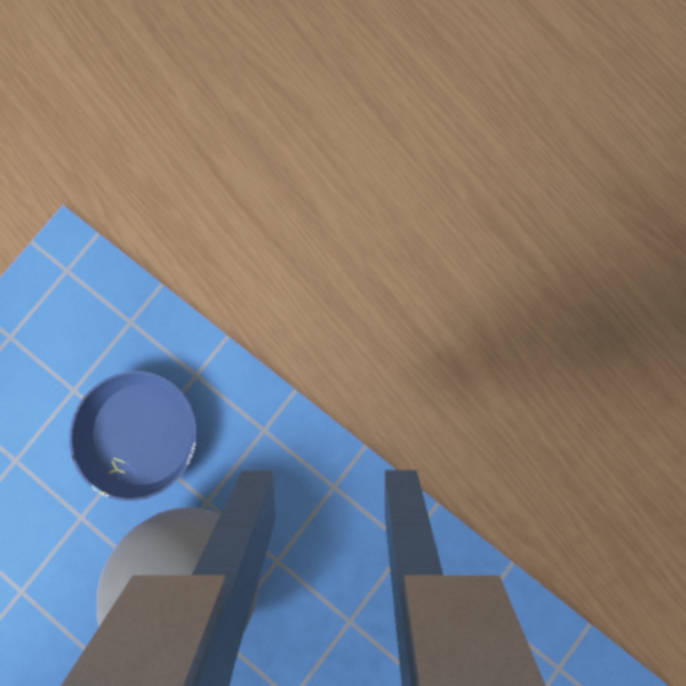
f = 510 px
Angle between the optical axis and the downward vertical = 7 degrees
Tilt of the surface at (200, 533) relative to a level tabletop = 63 degrees
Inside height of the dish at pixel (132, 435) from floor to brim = 1.1 cm
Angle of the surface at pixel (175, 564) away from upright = 53 degrees
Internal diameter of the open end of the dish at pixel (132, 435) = 6.0 cm
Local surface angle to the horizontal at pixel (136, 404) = 0 degrees
